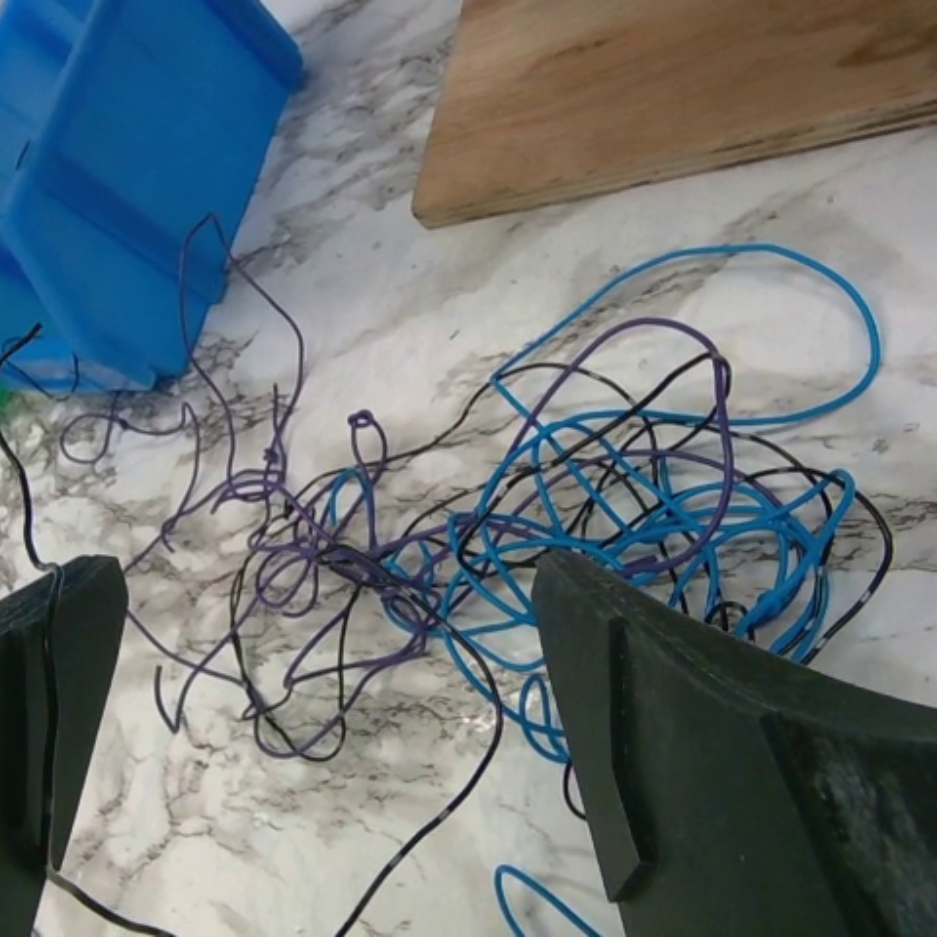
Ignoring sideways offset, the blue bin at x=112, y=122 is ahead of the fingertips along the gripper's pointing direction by 26.0 centimeters.
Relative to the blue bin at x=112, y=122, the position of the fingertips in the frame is lower.
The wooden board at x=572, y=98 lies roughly 22.2 centimeters from the fingertips.
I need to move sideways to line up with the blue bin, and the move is 10.2 centimeters to the left.
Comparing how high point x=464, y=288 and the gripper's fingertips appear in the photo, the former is higher.
